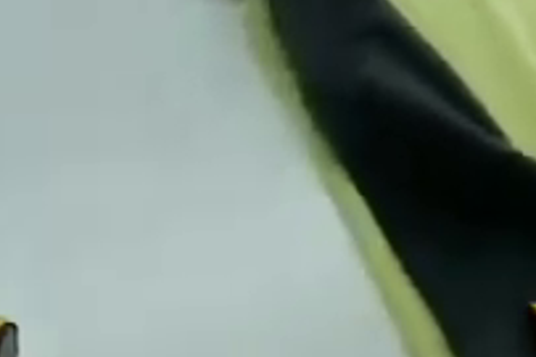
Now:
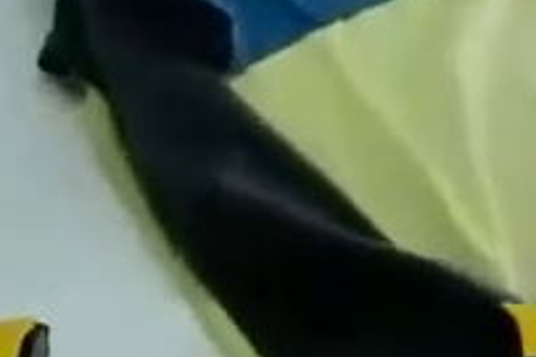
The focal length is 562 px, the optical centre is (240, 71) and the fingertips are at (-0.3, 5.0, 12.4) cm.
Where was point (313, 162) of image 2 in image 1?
[455, 73]
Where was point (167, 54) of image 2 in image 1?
out of view
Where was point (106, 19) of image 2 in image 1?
out of view
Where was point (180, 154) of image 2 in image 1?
[334, 50]
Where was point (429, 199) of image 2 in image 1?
out of view
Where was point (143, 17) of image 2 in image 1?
out of view
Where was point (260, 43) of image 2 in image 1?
out of view
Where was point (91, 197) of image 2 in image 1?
[247, 86]
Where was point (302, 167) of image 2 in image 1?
[445, 76]
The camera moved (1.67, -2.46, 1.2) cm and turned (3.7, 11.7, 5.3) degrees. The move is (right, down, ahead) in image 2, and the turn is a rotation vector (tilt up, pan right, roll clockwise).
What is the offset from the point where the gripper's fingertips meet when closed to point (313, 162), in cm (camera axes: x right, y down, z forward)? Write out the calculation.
Match in image 1: (455, 73)
Lens distortion: significant, but it mostly cancels in the depth
Without the rotation = (455, 73) rotated by (-3.7, -11.7, -5.3) degrees = (333, 95)
Disparity in y = 95 - 162 = -67 px
Pixels from centre = 95 - 71 = 24 px
Depth = (focal length * move down - pixels from centre * move ahead) / disparity = (562 * (-2.46) - 24 * 1.2) / (-67) = (-1382.52 - 28.8) / (-67) = -1411.32 / (-67) = 21.1 cm
Right of the camera = (x - centre x) * depth / focal length = (313 - 240) * 21.1 / 562 = 2.7 cm
Down from the camera = (y - centre y) * depth / focal length = (162 - 71) * 21.1 / 562 = 3.4 cm
From the fingertips = (right, down, depth) - fingertips = (2.7, 3.4, 21.1) - (-0.3, 5.0, 12.4) = (3.0, -1.6, 8.7) cm
Is that point where the fingertips would close? no
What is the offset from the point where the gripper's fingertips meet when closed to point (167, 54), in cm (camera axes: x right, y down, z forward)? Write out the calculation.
Match in image 1: out of view, so can't triangulate
Depth by eye: about 24.1 cm
Right of the camera = (x - centre x) * depth / focal length = (167 - 240) * 24.1 / 562 = -3.1 cm
Down from the camera = (y - centre y) * depth / focal length = (54 - 71) * 24.1 / 562 = -0.7 cm
From the fingertips = (right, down, depth) - fingertips = (-3.1, -0.7, 24.1) - (-0.3, 5.0, 12.4) = (-2.8, -5.7, 11.7) cm
Is that point where the fingertips would close? no
